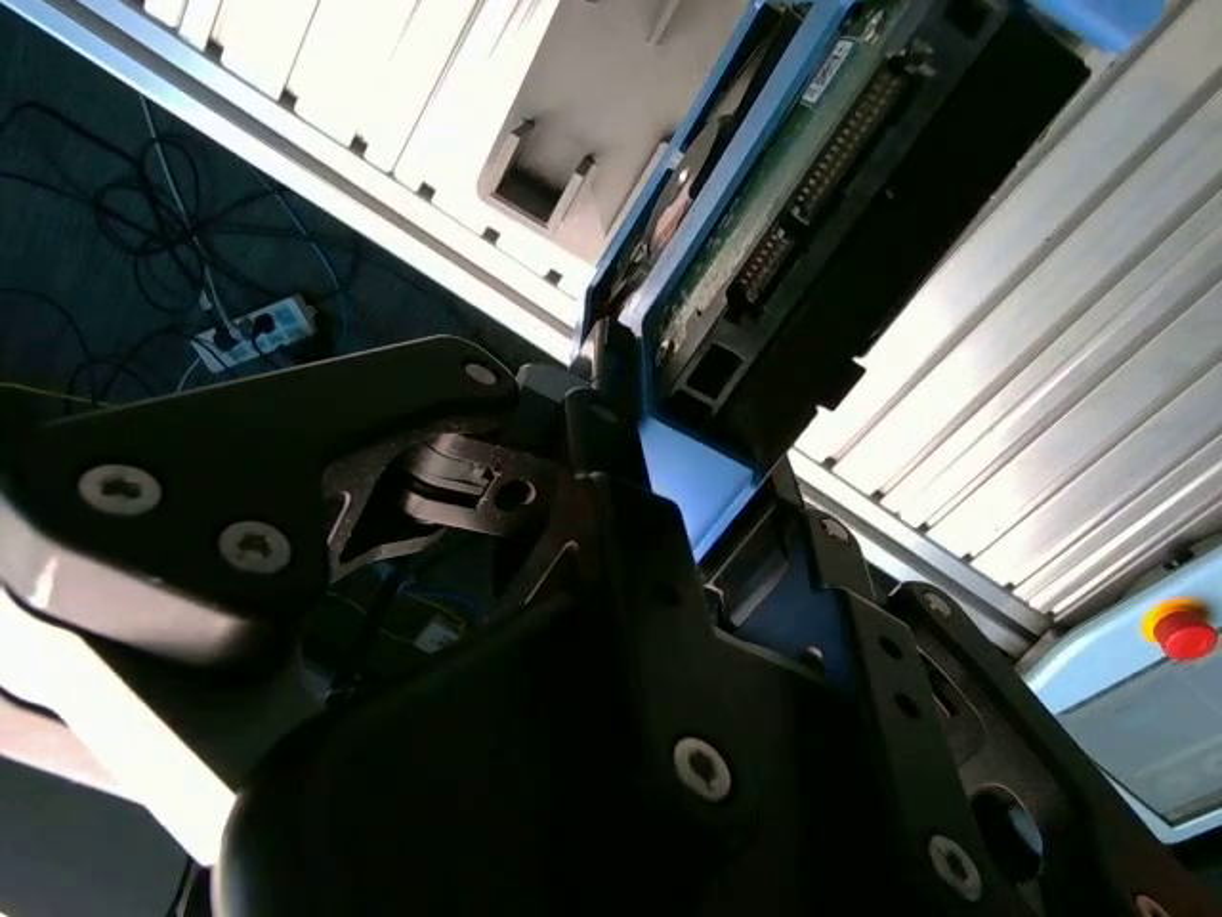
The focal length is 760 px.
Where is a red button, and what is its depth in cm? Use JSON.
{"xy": [1186, 639], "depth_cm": 43.7}
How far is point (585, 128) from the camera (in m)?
0.365
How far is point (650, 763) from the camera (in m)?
0.065
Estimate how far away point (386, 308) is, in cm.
130.7
